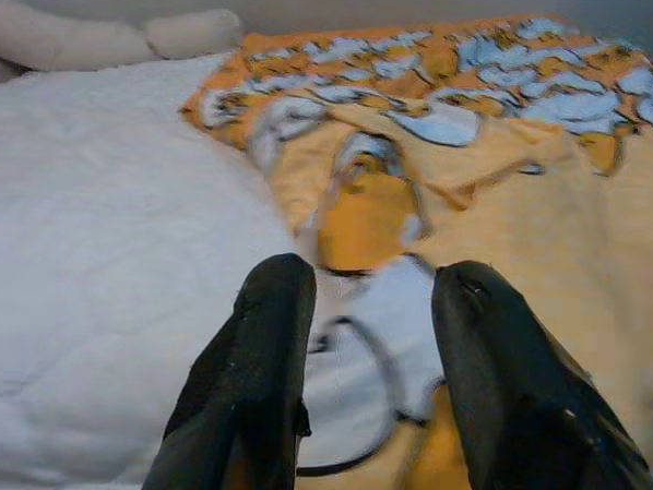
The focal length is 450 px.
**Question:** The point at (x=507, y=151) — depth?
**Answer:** 46.2 centimetres

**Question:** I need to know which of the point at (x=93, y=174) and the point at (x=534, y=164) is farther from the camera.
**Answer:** the point at (x=93, y=174)

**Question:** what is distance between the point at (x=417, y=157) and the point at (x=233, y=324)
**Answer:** 42.0 centimetres

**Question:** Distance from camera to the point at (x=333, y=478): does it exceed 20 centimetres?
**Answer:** yes

